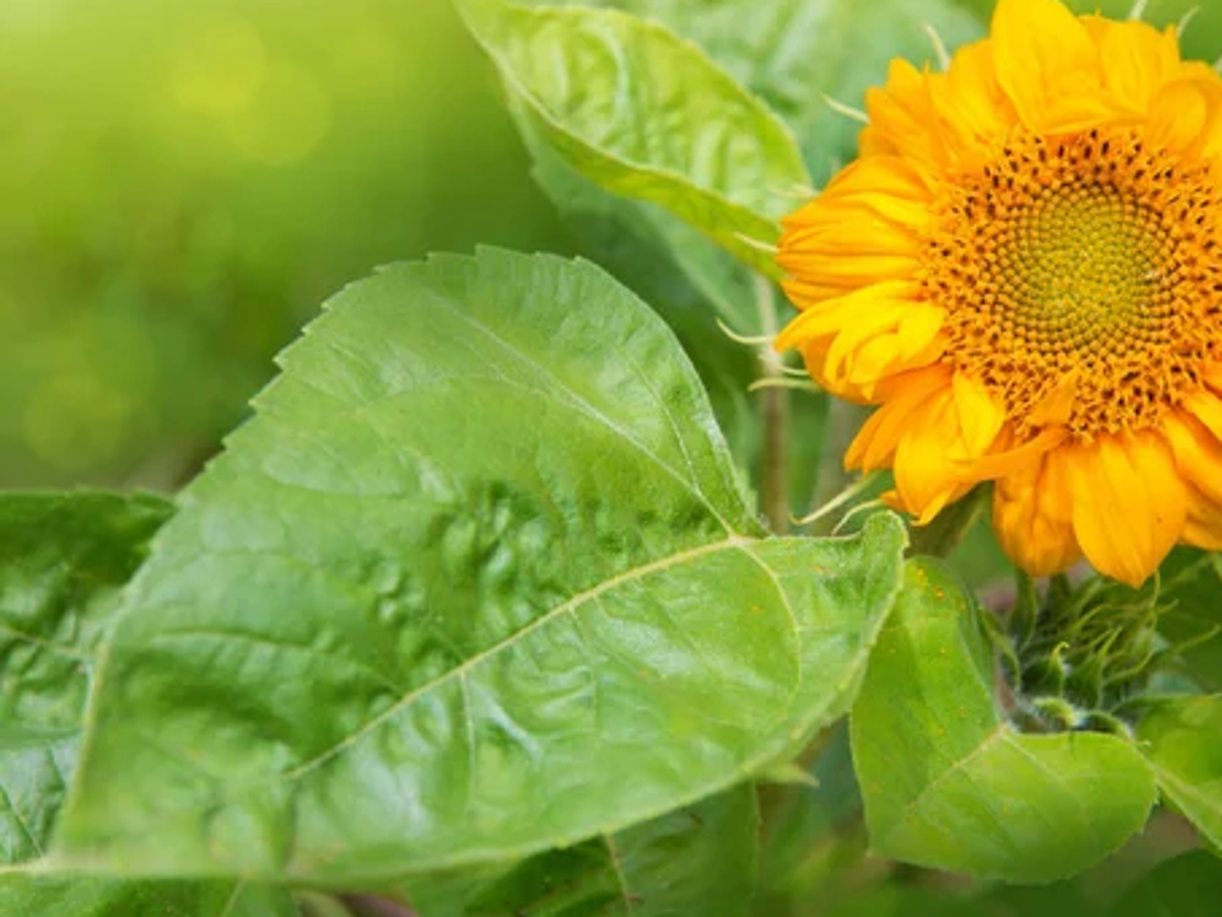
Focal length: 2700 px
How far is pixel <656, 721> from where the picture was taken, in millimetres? Approximately 503 mm.
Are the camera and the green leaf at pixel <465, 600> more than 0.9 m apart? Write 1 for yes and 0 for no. 0
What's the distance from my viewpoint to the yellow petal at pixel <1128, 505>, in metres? Approximately 0.555 m.
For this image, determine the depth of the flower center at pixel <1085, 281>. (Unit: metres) Approximately 0.579 m.
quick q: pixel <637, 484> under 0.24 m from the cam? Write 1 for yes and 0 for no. 0
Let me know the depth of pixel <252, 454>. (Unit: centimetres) Approximately 50.0 cm.
